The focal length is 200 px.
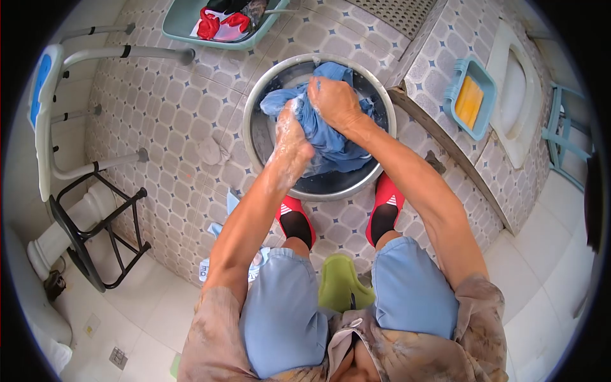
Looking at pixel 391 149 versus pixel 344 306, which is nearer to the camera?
pixel 391 149

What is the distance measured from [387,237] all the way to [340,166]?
19.9 cm

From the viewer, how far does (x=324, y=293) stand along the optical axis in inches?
22.08

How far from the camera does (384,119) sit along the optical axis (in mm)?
374

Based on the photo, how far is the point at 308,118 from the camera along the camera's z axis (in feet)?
0.994

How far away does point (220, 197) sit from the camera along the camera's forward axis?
588 millimetres

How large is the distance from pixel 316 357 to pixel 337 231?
1.523 ft

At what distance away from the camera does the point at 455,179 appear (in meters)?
0.492

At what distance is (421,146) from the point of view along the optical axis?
1.540 feet

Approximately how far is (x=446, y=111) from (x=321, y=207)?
17.17 inches

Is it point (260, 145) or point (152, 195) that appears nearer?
point (260, 145)

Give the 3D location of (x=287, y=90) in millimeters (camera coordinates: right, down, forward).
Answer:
(-28, -209, 324)

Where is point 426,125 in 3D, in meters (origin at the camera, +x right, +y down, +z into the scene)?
(0.332, -0.204, 0.416)

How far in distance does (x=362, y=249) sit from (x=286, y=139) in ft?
1.589

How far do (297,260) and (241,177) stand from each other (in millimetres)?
327

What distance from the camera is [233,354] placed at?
0.142 metres

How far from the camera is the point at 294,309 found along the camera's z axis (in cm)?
20.3

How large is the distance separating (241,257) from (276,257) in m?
0.060

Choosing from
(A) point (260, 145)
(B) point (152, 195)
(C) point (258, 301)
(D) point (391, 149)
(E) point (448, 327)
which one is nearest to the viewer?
(E) point (448, 327)

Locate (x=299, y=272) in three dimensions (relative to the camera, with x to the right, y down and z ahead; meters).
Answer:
(-0.004, 0.112, 0.296)

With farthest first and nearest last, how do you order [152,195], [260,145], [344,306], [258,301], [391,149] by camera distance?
[152,195], [344,306], [260,145], [391,149], [258,301]

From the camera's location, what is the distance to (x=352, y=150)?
0.366m

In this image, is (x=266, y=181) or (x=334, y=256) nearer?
(x=266, y=181)
